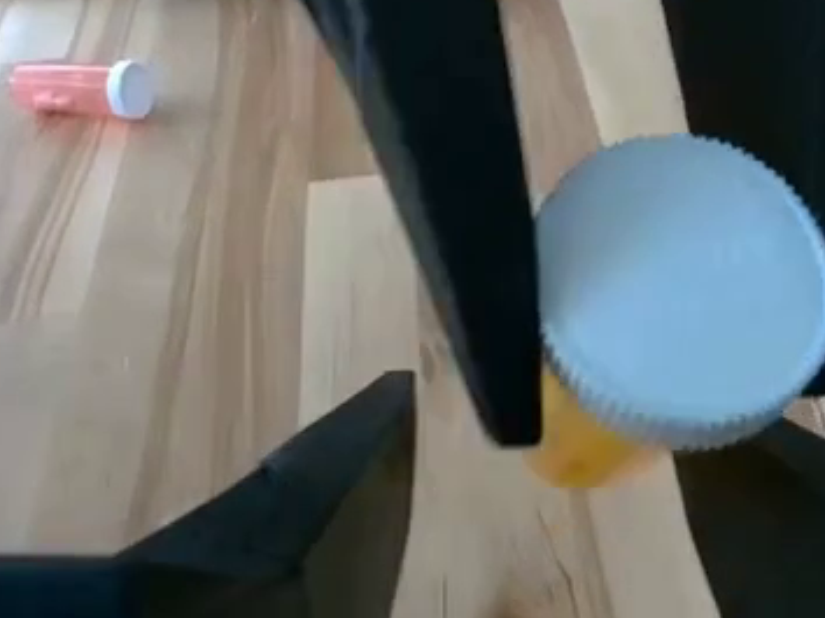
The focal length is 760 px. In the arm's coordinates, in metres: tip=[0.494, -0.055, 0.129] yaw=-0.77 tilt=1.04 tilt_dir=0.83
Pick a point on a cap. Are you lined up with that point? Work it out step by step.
Cap: at (693, 290)
Where the gripper would land if it went straight down: (559, 410)
Error right in the image ≈ 0.010 m
Error up in the image ≈ -0.014 m (as if seen from straight overhead; perspective puts the point's pixel above the landing spot)
Image right, in the arm's axes = (cos(yaw), sin(yaw)) = (cos(-0.77), sin(-0.77)) = (0.718, -0.696)
Image up, in the arm's axes = (-sin(yaw), cos(yaw)) = (0.696, 0.718)
Move = error right × image right + error up × image up = 0.010 × (0.718, -0.696) + (-0.014) × (0.696, 0.718) = (-0.003, -0.017) m
Target = tip + move = (0.494, -0.055) + (-0.003, -0.017) = (0.491, -0.072) m
Distance to move = √((-0.003)² + (-0.017)²) = 0.017 m
Lined up (within 0.02 m)? 0.017 < 0.02, so yes
